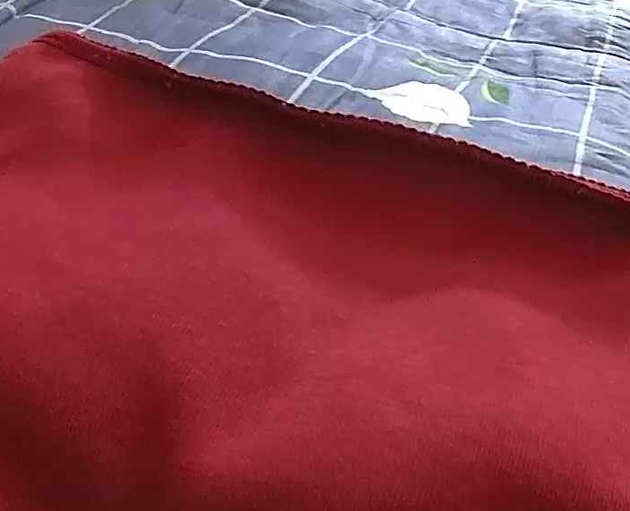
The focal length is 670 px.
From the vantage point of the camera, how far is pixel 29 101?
248 millimetres

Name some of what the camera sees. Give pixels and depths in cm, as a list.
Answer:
- soft dark-red knit garment [301, 310]: 19.1 cm

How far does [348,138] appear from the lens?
0.244 metres

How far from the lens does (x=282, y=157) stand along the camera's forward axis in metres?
0.238

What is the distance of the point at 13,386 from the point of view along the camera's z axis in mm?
159

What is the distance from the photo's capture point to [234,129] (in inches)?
9.66

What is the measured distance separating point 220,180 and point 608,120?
0.217 meters

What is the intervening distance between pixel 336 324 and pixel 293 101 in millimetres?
160

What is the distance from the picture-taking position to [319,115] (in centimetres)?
24.5

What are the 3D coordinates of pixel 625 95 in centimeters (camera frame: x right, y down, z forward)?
(17.7, -10.0, 35.1)

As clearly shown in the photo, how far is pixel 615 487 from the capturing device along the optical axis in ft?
0.475

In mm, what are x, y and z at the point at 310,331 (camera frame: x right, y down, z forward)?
(-1, 21, 185)

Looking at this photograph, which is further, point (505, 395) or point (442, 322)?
point (442, 322)

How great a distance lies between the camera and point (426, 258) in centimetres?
21.2

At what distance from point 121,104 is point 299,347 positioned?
134 mm

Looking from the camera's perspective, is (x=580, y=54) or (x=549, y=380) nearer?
(x=549, y=380)

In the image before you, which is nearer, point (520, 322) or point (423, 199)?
point (520, 322)
